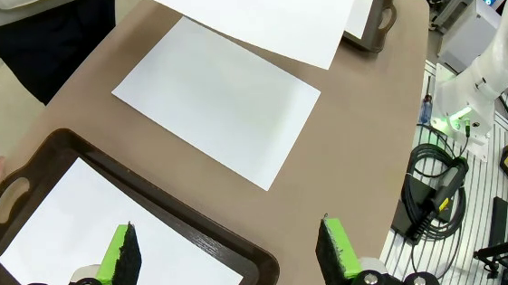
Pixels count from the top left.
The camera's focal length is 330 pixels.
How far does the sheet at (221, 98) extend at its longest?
294 mm
